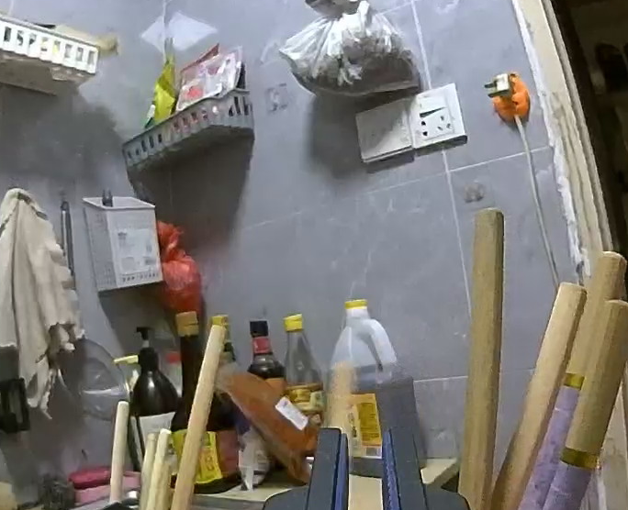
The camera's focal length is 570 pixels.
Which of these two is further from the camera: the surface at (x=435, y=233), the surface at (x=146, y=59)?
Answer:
The surface at (x=146, y=59)
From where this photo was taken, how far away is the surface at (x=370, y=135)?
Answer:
~34.2 inches
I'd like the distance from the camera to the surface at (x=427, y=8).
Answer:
~32.6 inches
